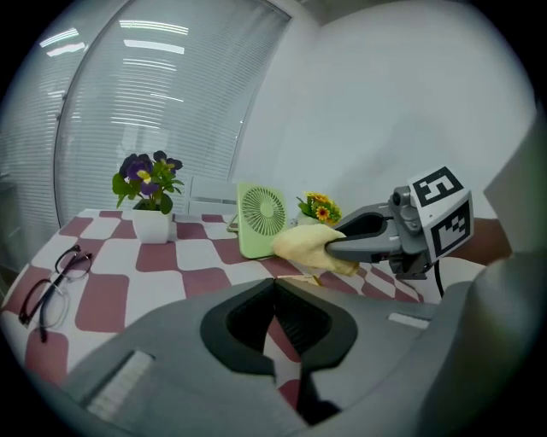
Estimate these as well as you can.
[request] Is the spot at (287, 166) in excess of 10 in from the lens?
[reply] yes
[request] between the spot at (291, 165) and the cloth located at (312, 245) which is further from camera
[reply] My answer is the spot at (291, 165).
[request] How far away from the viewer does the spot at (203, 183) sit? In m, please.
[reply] About 0.606 m from the camera.
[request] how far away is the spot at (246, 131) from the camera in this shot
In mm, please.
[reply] Maybe 660 mm.
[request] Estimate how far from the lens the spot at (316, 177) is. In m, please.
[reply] Looks like 0.581 m.
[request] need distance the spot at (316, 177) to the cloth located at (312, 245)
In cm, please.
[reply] Roughly 48.4 cm in a straight line.
